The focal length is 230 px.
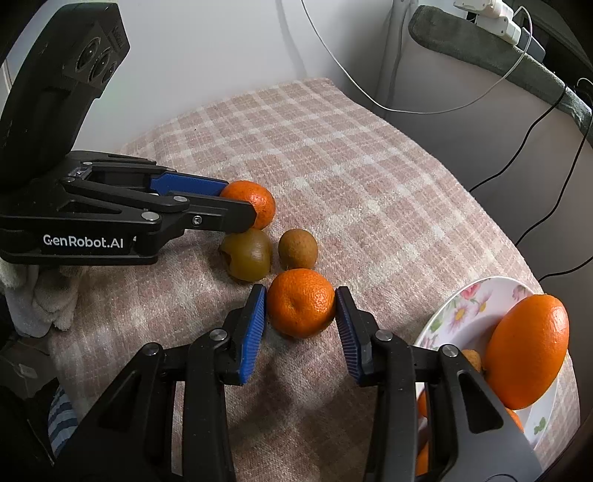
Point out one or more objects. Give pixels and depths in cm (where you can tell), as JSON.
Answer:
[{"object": "brown kiwi", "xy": [298, 248], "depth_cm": 13.7}, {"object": "white towel", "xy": [37, 297]}, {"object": "floral plate", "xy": [478, 297], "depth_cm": 10.7}]

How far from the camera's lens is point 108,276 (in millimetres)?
131

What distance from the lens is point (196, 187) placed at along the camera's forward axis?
5.64 inches

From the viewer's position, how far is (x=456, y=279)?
0.475ft

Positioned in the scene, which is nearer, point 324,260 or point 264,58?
point 324,260

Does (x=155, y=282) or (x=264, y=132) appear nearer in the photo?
(x=155, y=282)

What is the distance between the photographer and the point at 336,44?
28.2 cm

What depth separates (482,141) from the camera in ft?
0.820

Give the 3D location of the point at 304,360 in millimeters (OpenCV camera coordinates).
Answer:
(4, 72, 116)

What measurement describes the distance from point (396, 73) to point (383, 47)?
0.208 ft

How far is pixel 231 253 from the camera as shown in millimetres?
130

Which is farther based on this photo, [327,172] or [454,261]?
[327,172]

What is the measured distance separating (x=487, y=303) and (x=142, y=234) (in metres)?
0.190

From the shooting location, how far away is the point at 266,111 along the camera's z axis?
10.09 inches

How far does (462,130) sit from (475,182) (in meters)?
0.090

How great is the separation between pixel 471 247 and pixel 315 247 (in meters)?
0.145

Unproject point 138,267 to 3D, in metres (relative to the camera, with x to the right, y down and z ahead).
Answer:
(-0.120, 0.025, 0.140)

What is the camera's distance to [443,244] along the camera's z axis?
16.2 cm
